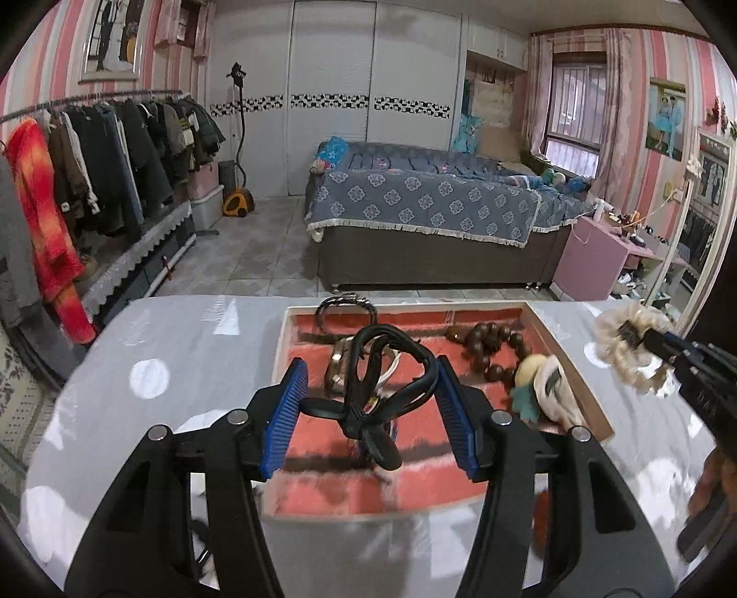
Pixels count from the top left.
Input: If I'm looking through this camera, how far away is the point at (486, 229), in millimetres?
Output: Approx. 1521 millimetres
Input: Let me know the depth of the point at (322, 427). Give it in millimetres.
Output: Approx. 241 millimetres
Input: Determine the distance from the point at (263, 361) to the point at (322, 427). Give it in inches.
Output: Approx. 4.1 inches
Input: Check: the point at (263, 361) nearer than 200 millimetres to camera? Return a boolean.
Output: False
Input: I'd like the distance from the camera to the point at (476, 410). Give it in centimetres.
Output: Approx. 7.6 centimetres
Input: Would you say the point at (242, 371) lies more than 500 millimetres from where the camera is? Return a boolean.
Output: False
